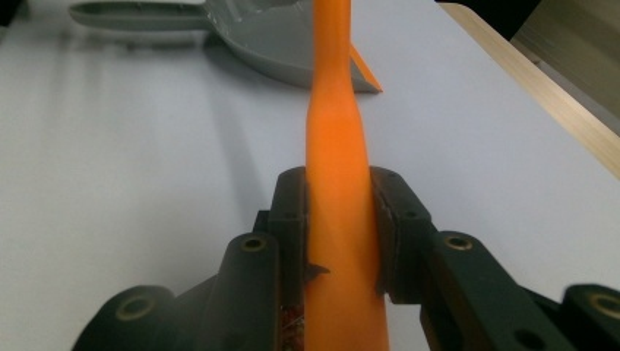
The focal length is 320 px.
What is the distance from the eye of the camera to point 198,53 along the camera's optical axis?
0.300 m

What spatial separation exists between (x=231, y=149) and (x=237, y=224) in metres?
0.062

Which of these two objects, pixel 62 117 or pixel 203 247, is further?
pixel 62 117

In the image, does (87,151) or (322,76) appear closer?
(322,76)

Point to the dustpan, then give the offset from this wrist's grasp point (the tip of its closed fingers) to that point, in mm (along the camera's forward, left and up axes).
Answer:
(280, 44), offset (216, 39, 141)

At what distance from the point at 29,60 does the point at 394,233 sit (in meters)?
0.329

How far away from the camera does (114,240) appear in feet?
0.588

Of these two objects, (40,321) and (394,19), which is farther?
(394,19)

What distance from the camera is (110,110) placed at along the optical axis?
239mm

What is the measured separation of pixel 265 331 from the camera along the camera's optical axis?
4.7cm

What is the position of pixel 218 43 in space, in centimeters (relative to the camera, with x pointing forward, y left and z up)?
(31.5, 9.0, 13.1)

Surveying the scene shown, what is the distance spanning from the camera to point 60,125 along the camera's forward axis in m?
0.224

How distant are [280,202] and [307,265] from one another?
0.059 feet

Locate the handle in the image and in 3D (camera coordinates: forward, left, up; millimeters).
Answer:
[337, 123], at (95, -8, 15)

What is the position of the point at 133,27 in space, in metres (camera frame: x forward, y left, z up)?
(0.261, 0.146, 0.123)

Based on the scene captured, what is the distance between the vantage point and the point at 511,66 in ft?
1.363

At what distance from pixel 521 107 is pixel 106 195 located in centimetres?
37.7

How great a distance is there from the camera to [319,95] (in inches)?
3.89

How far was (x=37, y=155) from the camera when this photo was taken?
206 millimetres
